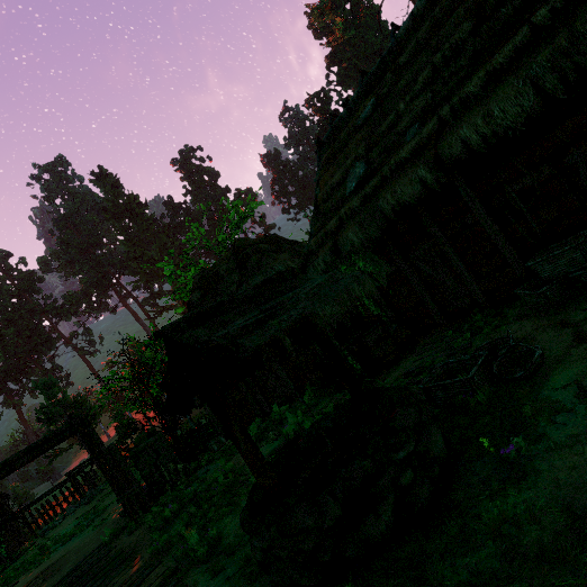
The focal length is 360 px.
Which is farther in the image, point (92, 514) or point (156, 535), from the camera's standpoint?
point (92, 514)

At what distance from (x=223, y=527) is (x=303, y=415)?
3.60 m

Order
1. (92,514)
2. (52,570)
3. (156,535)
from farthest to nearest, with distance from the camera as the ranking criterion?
1. (92,514)
2. (52,570)
3. (156,535)

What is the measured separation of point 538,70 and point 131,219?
57579 mm

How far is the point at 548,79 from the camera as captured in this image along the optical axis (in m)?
5.28

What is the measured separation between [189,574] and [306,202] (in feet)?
186

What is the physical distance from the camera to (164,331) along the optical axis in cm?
389

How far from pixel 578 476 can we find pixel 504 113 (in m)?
5.76

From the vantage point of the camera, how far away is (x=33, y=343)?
4619cm

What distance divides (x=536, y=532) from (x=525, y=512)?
215 mm

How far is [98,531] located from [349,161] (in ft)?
50.7

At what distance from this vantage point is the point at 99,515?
1634 cm

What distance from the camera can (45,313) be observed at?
51.9m

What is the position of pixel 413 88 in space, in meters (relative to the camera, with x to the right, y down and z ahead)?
(3.00, -5.13, 8.63)

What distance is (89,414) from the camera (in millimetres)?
30967

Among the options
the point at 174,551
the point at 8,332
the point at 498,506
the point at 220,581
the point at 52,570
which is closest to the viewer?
the point at 498,506

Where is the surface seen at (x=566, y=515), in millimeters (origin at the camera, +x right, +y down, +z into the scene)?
(1963, 1592, 2496)

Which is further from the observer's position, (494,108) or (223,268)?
(223,268)

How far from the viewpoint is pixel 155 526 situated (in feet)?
28.5

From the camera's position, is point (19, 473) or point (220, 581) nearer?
point (220, 581)

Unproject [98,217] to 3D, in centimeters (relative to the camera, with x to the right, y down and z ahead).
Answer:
(-3338, -1325, 6432)

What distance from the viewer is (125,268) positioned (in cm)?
5469

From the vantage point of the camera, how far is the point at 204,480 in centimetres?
1006
